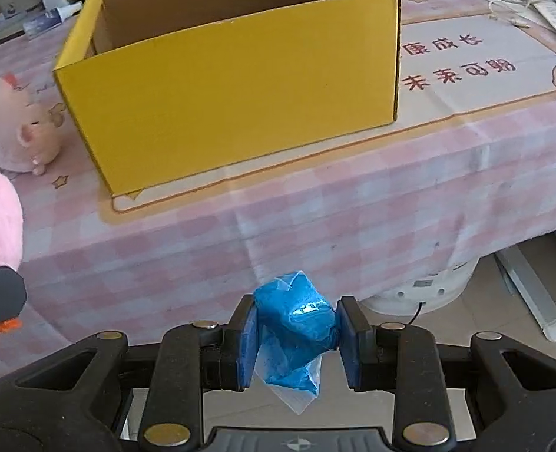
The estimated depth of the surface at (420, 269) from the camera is 43 centimetres.
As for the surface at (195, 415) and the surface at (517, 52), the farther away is the surface at (517, 52).
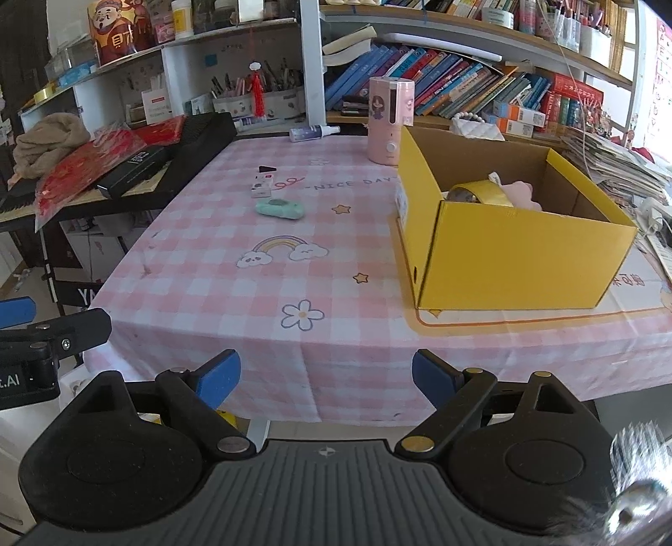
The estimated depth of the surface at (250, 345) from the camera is 28 centimetres.
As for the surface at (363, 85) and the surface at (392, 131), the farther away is the surface at (363, 85).
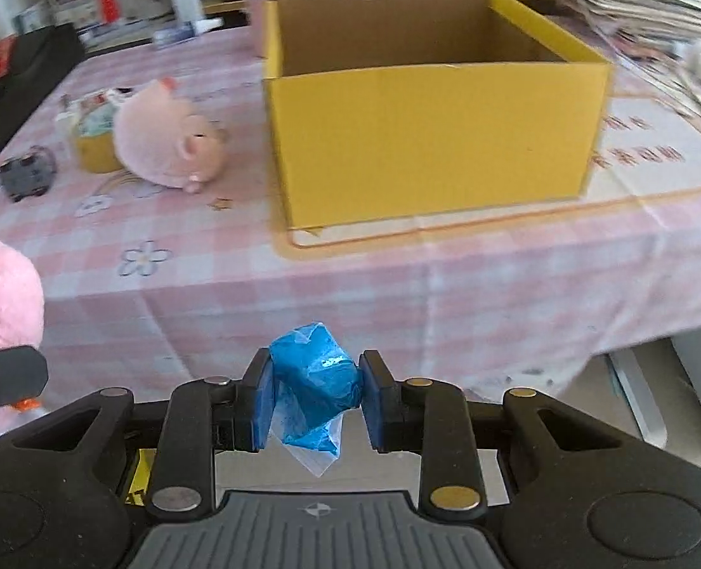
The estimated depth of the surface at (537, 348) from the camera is 41 centimetres.
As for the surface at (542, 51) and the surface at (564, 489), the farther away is the surface at (542, 51).
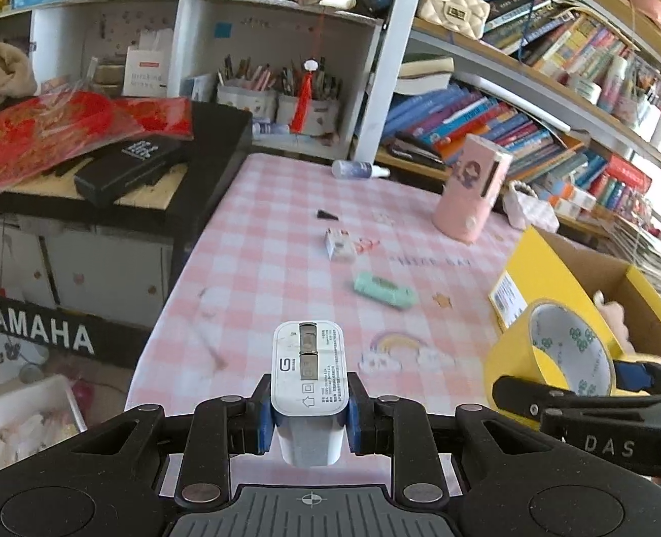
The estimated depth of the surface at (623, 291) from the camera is 45 centimetres.
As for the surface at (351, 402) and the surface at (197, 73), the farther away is the surface at (197, 73).
